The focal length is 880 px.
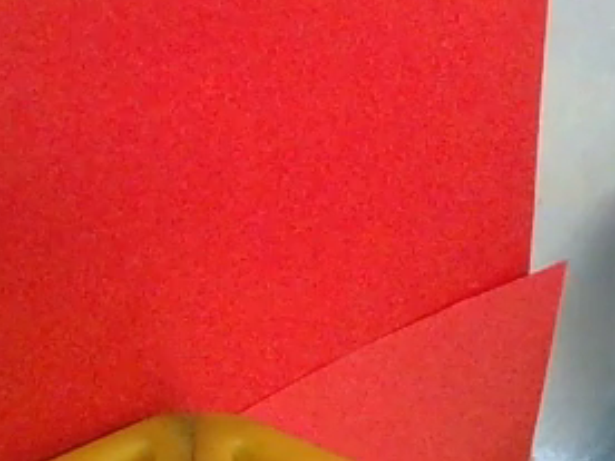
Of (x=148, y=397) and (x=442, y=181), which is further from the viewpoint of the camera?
(x=442, y=181)

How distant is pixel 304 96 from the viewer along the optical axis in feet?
0.331

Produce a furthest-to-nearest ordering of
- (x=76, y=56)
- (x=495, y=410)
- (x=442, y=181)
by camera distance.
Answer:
(x=495, y=410) > (x=442, y=181) > (x=76, y=56)

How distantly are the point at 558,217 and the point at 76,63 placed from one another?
106 mm

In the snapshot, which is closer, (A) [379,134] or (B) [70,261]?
(B) [70,261]

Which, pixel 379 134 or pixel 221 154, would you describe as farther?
pixel 379 134

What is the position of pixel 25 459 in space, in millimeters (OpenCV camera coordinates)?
(-26, 21, 82)

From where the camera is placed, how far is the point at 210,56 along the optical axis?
0.289 feet

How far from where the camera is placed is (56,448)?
8.4cm

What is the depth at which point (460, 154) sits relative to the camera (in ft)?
0.425

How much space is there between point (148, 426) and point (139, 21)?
4.0 centimetres

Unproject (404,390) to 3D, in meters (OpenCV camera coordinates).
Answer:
(0.013, 0.022, 0.129)

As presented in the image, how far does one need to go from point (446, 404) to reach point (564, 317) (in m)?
0.042

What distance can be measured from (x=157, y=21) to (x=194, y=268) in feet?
0.088

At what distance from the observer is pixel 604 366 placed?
19.1 cm

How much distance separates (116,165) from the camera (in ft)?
0.269

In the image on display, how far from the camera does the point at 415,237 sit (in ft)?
0.408

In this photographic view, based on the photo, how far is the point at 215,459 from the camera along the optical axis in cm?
8.1

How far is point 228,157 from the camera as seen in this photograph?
93 millimetres

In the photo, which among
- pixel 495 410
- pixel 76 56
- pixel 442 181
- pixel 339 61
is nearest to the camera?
pixel 76 56

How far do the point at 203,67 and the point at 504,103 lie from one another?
6.2 centimetres

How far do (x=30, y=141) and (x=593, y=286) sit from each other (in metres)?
0.131

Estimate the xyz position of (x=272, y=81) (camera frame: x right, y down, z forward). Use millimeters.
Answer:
(-4, -17, 96)
